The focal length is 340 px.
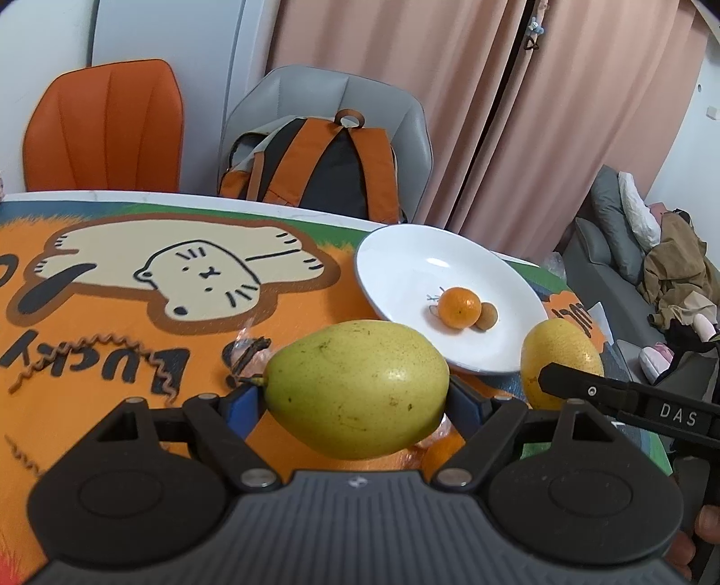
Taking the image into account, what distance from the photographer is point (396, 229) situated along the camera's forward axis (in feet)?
1.143

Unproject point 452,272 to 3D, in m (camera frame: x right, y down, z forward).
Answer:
(0.107, -0.030, 0.365)

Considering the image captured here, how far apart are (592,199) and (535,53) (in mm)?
1008

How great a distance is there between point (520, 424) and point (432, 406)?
0.141ft

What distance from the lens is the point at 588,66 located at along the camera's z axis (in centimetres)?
103.0

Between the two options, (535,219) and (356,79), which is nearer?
(356,79)

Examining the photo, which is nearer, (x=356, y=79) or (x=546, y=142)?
(x=356, y=79)

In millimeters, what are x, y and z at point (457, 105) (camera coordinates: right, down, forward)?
(438, -843, 1231)

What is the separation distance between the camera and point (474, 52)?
3.467 ft

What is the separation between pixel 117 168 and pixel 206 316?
788 millimetres

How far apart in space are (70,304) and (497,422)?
1.038 ft

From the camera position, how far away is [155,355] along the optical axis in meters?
0.210

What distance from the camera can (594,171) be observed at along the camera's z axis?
4.898 feet

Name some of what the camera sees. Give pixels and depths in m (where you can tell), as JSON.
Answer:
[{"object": "green-yellow pear", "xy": [358, 389], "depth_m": 0.113}, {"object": "yellow pear", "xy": [559, 355], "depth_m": 0.179}, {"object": "clear plastic bag", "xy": [245, 348]}, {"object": "brown longan", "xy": [487, 315], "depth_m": 0.303}, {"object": "cat-print mat", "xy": [111, 315], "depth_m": 0.220}, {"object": "orange chair", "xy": [105, 128], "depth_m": 0.618}]

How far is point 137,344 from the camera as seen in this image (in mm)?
207

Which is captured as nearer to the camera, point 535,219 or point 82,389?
point 82,389

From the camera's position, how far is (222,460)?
0.209ft

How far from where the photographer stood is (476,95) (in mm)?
1192
